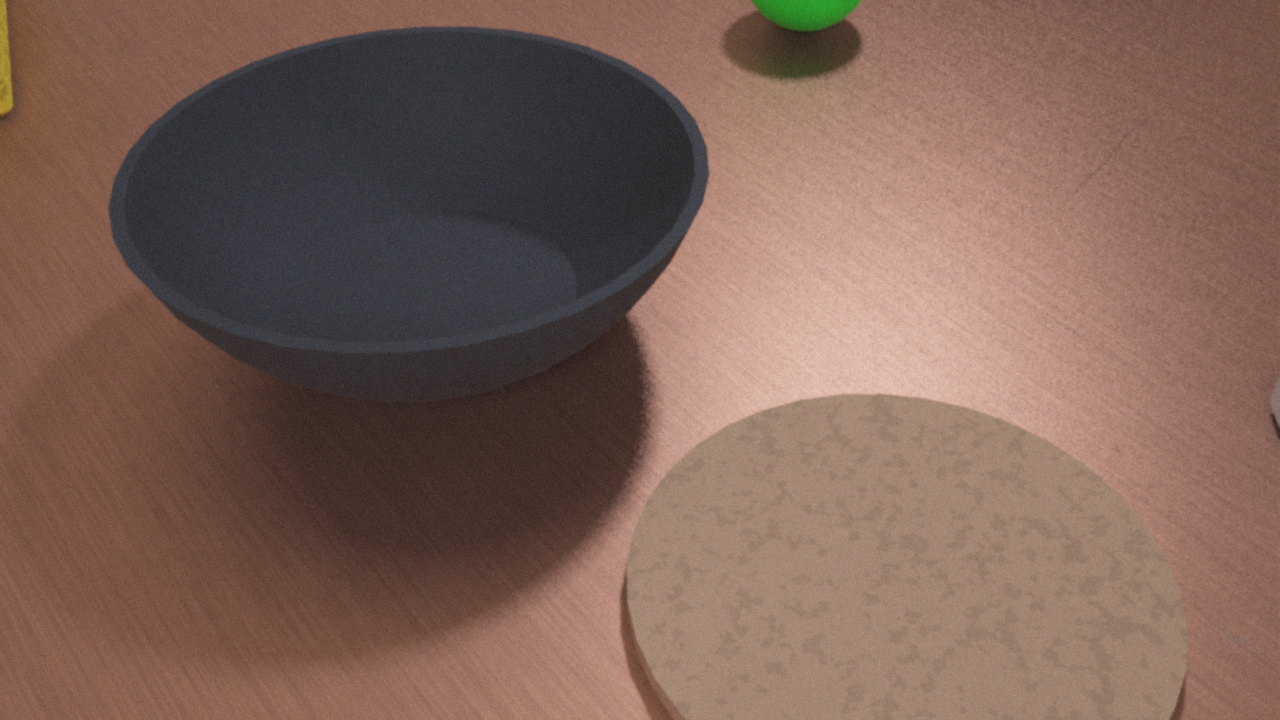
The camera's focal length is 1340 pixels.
Query: Where along the depth axis is the bowl at (411, 207), counting from the camera, in cm?
Result: 32.7
Query: Report the depth value at point (466, 277). [cm]
Result: 30.8
Query: what is distance of point (552, 161) to the camera
[cm]
Result: 32.4
Query: Give me the range from the camera to point (799, 568). [cm]
Result: 24.2
Query: Estimate how far from the lens point (389, 356) is. [cm]
Result: 23.6
